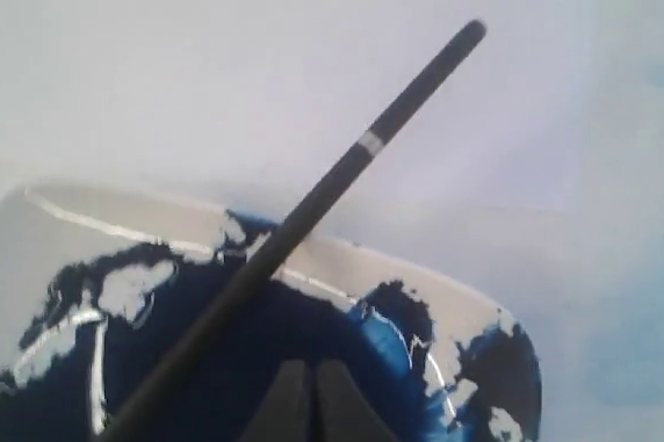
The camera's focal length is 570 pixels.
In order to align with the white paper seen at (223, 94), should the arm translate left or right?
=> Left for the white paper seen at (223, 94).
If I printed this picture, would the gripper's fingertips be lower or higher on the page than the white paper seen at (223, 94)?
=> The gripper's fingertips are lower in the picture.
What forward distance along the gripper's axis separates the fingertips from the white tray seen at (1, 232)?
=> Approximately 0.148 m.
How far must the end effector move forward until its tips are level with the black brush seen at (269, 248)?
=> 0.115 m in the pointing direction.
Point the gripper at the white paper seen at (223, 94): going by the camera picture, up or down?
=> Camera frame says up.
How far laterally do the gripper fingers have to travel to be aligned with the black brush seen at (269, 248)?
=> Close to 0.013 m to the left.
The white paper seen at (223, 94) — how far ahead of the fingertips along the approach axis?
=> Something like 0.170 m.
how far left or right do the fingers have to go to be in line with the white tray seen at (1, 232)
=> 0.135 m to the left, more or less.
